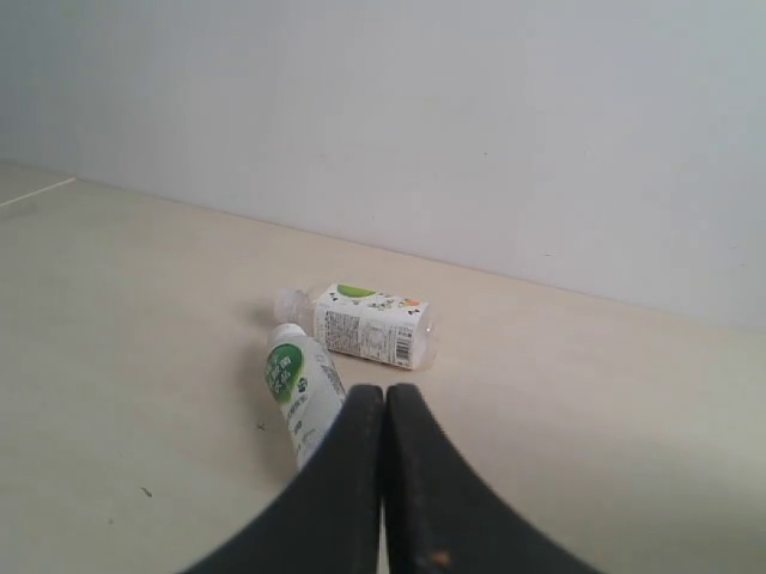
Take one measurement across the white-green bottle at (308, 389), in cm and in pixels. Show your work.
Physical size ≈ 5.8 cm
Opposite edges: (277, 401), (339, 378)
Size in the image = √((339 − 277)² + (401 − 378)²) = 66 px
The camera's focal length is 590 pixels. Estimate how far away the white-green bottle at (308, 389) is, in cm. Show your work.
Depth = focal length × physical size / size in the image = 590 × 5.8 / 66 = 51.8 cm
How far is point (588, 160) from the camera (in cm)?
70.1
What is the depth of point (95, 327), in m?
0.685
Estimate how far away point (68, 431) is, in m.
0.537
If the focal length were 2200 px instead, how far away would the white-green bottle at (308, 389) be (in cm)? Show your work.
Depth = focal length × physical size / size in the image = 2200 × 5.8 / 66 = 193.3 cm
